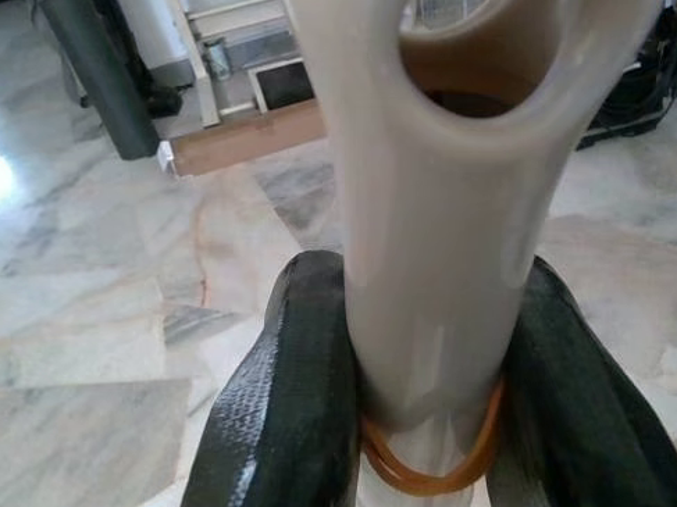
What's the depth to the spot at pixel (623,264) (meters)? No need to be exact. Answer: 1.02 m
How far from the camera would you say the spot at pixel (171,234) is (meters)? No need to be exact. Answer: 1.32 m
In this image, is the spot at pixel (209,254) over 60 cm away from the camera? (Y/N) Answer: Y
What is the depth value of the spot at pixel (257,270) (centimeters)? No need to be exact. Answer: 119 cm
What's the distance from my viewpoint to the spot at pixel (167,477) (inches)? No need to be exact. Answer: 36 in
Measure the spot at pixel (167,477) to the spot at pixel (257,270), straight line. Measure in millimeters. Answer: 435 mm
